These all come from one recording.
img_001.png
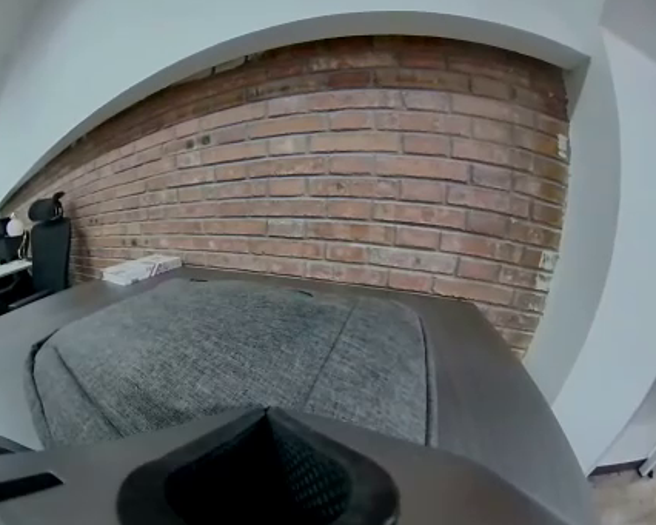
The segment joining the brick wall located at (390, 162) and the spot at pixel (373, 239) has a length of 0.20 m.
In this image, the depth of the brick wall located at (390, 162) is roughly 0.59 m.
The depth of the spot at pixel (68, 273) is 0.77 m.
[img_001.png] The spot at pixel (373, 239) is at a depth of 0.63 m.
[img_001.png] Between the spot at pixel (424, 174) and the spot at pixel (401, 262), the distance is 0.23 m.
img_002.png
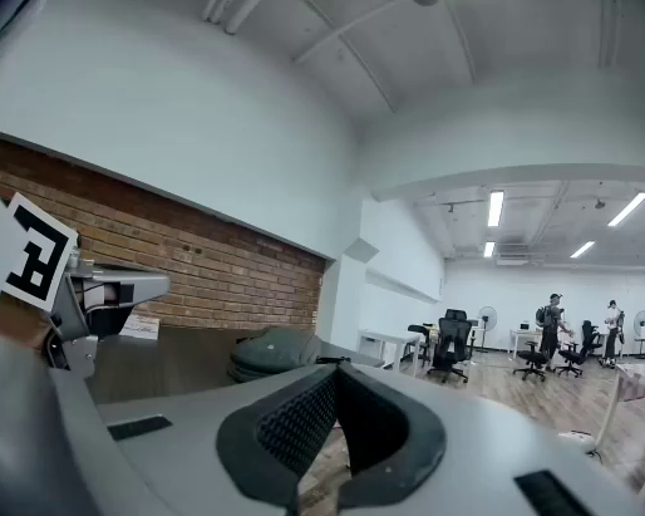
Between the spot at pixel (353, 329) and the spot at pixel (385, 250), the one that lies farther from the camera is the spot at pixel (385, 250).
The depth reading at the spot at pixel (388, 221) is 2.45 m.
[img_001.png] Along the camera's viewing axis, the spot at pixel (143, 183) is 0.73 m out.
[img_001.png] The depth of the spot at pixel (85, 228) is 0.87 m.
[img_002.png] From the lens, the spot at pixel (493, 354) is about 3.40 m away.
